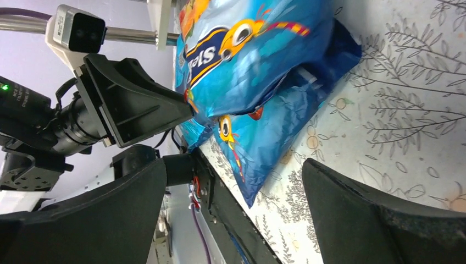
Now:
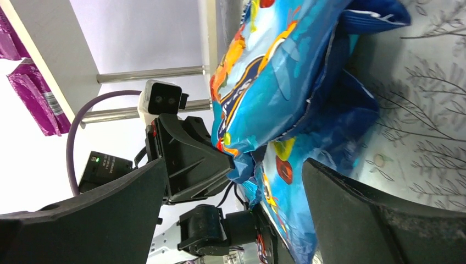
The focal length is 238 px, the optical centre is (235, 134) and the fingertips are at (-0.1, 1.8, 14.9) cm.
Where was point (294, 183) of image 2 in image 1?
[262, 119]
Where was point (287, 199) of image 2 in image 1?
[250, 134]
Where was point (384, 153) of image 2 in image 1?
[348, 97]
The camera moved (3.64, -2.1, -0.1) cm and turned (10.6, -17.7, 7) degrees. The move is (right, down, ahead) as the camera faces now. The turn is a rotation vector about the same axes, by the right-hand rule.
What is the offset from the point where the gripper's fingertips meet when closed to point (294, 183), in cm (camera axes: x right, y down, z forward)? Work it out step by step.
Match in image 1: (262, 119)
Lens distortion: small
With the camera's turn undone = (262, 119) rotated by (-10.6, 17.7, -7) degrees = (343, 156)
Parallax in x = 343 - 294 = 49 px
Pixels from centre = 343 - 235 = 108 px
Depth = (focal length · move right - pixels from centre · move ahead) / parallax = (238 · 3.64 - 108 · (-0.1)) / 49 = (866.32 - (-10.8)) / 49 = 877.12 / 49 = 17.9 cm
Right of the camera = (x - centre x) · depth / focal length = (294 - 235) · 17.9 / 238 = 4.4 cm
Down from the camera = (y - centre y) · depth / focal length = (183 - 134) · 17.9 / 238 = 3.7 cm
Offset = (right, down, depth) - fingertips = (4.4, 3.7, 17.9) - (-0.1, 1.8, 14.9) = (4.5, 1.9, 3.0) cm
Would the fingertips close on that exact spot? no
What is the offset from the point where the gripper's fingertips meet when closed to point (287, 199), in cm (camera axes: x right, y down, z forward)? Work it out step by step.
Match in image 1: (250, 134)
Lens distortion: small
With the camera's turn undone = (250, 134) rotated by (-10.6, 17.7, -7) degrees = (332, 174)
Parallax in x = 332 - 287 = 45 px
Pixels from centre = 332 - 235 = 97 px
Depth = (focal length · move right - pixels from centre · move ahead) / parallax = (238 · 3.64 - 97 · (-0.1)) / 45 = (866.32 - (-9.7)) / 45 = 876.02 / 45 = 19.5 cm
Right of the camera = (x - centre x) · depth / focal length = (287 - 235) · 19.5 / 238 = 4.3 cm
Down from the camera = (y - centre y) · depth / focal length = (199 - 134) · 19.5 / 238 = 5.3 cm
Offset = (right, down, depth) - fingertips = (4.3, 5.3, 19.5) - (-0.1, 1.8, 14.9) = (4.4, 3.5, 4.6) cm
Would the fingertips close on that exact spot? no
